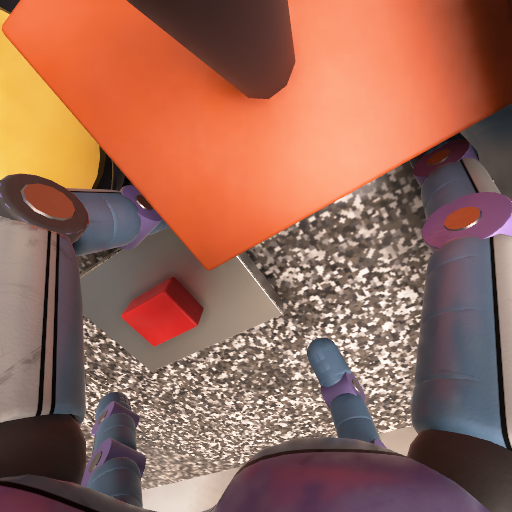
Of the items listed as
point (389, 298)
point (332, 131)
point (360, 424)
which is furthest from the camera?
point (389, 298)

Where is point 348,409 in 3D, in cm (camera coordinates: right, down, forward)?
(5.3, 8.7, 15.7)

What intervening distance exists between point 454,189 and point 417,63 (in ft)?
0.125

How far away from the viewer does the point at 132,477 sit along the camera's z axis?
0.125m

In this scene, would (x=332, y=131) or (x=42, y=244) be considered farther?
(x=332, y=131)

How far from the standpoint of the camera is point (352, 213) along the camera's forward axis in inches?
8.02

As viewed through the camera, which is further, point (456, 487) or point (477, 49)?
point (477, 49)

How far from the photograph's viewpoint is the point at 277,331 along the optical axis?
26.9 centimetres

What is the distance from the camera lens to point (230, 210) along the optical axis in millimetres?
103

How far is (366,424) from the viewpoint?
15.0 centimetres

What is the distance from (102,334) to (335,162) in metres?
0.296

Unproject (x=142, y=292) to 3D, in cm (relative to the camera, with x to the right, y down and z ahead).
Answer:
(-9.6, 3.1, 23.4)

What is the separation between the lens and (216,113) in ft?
0.286

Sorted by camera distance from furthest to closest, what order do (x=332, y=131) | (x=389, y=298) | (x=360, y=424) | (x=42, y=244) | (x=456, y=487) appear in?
(x=389, y=298) > (x=360, y=424) > (x=332, y=131) > (x=42, y=244) > (x=456, y=487)

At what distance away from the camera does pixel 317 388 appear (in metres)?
0.307

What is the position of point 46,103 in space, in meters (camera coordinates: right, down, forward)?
(-0.129, -0.094, 0.170)

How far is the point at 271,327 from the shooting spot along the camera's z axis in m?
0.267

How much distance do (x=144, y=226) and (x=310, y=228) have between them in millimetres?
133

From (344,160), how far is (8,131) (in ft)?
0.712

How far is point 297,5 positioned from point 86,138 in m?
0.161

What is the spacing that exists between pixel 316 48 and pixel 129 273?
8.00 inches

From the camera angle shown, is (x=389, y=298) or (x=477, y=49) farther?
(x=389, y=298)

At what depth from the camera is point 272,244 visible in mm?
222
